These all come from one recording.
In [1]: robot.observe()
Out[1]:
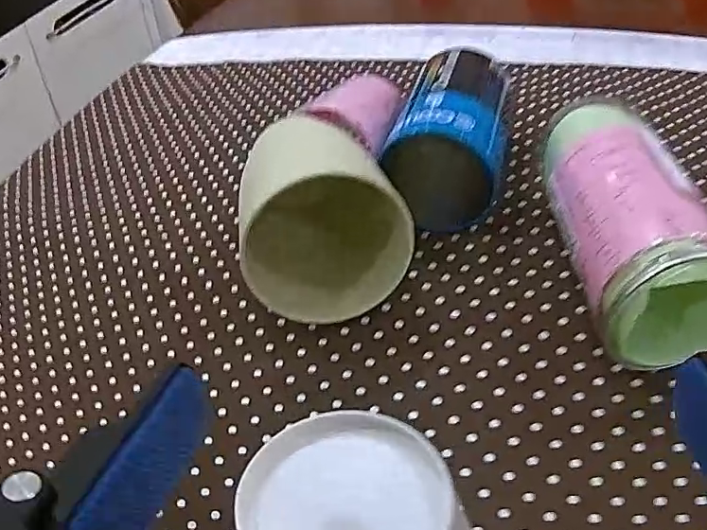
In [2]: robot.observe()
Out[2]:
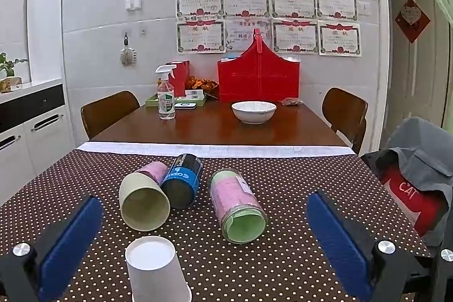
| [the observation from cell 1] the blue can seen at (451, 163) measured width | 6.6 centimetres |
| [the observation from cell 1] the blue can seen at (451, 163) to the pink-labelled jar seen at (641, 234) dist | 11.2 centimetres |
